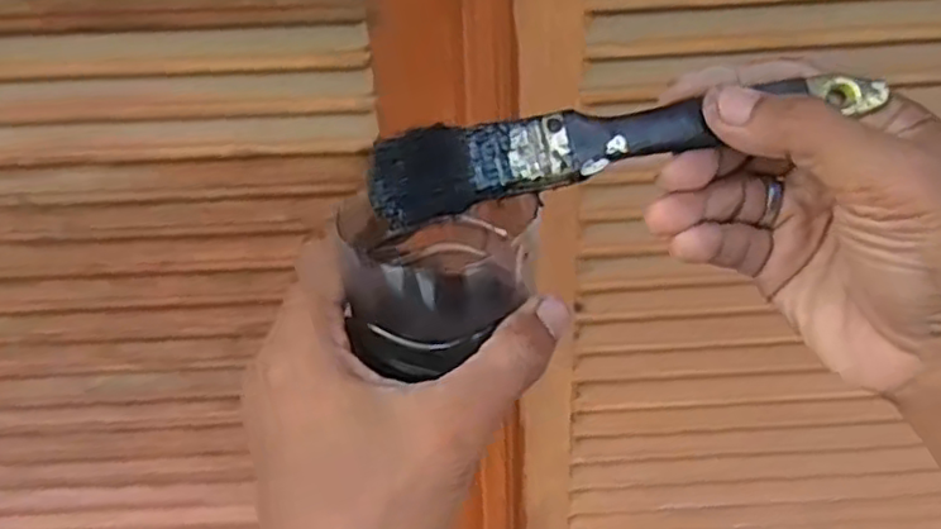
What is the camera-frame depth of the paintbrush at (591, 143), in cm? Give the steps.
Opposite edges: (373, 209), (881, 80)
Real size across the view: about 17.7 cm
Size in pixels = sqrt((881 - 373)^2 + (209 - 80)^2) = 524 px
Focal length: about 790 px
Distance from the camera = focal length * real size / size in pixels = 790 * 17.7 / 524 = 26.7 cm
